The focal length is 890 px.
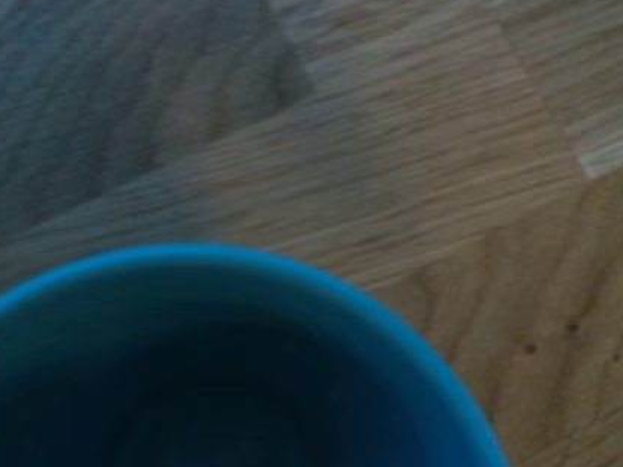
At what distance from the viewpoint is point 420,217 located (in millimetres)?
209

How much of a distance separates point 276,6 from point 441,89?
0.144ft

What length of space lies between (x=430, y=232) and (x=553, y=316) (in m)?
0.034

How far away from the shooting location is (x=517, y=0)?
0.712 ft

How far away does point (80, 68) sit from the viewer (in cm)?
20.9

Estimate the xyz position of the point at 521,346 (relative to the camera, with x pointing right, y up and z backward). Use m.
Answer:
(0.048, -0.026, -0.206)

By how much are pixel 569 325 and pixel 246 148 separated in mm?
85

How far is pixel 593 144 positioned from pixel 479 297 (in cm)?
4.6

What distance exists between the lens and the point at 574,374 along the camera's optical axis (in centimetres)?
20.6

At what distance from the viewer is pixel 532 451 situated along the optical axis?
0.204 metres

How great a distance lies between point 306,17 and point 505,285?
7.9 centimetres

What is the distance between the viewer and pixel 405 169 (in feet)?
0.689

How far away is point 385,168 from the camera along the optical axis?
8.26 inches

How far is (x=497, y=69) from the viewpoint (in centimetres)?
21.4

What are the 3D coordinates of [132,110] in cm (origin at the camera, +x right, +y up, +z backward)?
(-4.2, 2.9, -20.9)

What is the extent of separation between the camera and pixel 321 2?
0.214 m

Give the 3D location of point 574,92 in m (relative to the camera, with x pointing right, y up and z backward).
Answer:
(0.063, 0.034, -0.215)

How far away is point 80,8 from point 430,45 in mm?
84
